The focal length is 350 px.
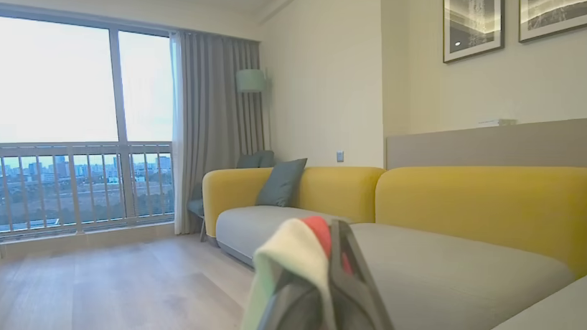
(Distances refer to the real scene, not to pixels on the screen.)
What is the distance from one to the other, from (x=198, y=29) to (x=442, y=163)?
2.758m

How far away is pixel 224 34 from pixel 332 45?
1304mm

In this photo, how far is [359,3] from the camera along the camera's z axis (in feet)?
8.949

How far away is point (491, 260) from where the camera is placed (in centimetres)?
116.9

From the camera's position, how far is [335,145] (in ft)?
9.980

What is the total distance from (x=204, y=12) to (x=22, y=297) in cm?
284.2

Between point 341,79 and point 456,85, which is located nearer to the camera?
point 456,85

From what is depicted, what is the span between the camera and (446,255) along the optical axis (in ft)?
4.126

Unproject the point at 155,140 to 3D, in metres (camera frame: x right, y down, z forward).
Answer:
(-1.437, -0.251, 3.873)

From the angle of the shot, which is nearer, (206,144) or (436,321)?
(436,321)

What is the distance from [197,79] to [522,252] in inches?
134.17

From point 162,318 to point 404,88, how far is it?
2.194 metres

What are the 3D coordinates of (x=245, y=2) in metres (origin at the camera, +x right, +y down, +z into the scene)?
(-0.480, -1.624, 3.687)

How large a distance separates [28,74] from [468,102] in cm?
366.0

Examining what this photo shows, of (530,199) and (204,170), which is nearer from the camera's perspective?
(530,199)

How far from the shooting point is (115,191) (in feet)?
12.069

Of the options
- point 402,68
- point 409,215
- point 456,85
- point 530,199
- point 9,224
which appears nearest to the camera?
point 530,199

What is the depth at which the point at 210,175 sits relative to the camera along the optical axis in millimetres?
3112

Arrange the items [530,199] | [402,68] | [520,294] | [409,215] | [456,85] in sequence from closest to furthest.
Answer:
[520,294], [530,199], [409,215], [456,85], [402,68]

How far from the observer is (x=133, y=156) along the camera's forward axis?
12.342ft

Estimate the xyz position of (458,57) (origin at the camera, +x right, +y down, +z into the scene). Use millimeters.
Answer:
(1115, -731, 2309)

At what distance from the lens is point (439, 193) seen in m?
1.745

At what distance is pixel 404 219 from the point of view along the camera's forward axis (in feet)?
6.462
